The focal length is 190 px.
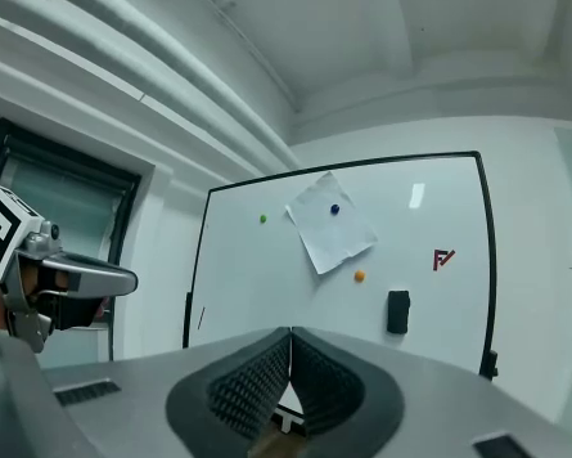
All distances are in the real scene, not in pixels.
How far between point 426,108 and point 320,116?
1.060m

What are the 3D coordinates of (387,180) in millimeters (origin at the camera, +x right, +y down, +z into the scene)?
(322, -153, 565)

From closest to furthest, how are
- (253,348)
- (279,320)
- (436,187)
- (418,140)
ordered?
(253,348) < (436,187) < (279,320) < (418,140)

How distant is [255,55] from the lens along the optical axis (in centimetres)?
152.1

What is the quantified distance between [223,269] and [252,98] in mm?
1538

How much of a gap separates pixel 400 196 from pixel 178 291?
4.018 feet

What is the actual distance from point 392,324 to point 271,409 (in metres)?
0.489

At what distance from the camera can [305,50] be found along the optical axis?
1538mm

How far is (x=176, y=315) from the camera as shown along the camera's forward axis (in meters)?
1.030

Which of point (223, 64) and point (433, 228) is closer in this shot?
point (433, 228)

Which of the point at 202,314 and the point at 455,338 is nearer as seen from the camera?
the point at 455,338

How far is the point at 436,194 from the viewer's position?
478 mm

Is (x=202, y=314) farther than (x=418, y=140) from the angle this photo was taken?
No

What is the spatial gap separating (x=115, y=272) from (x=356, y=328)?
57.2 cm

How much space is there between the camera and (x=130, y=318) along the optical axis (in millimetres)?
797

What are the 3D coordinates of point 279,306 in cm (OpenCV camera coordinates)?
(-2.3, 27.4, 65.7)

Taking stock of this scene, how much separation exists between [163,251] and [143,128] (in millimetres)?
725

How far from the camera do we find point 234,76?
1.379m

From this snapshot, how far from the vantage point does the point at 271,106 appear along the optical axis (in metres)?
1.775

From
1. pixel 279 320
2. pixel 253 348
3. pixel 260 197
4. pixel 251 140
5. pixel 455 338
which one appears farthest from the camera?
pixel 251 140

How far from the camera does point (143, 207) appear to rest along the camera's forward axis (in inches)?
35.46

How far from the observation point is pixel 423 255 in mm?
465

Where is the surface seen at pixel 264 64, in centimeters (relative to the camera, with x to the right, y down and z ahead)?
(-22.6, -165.7, 161.8)
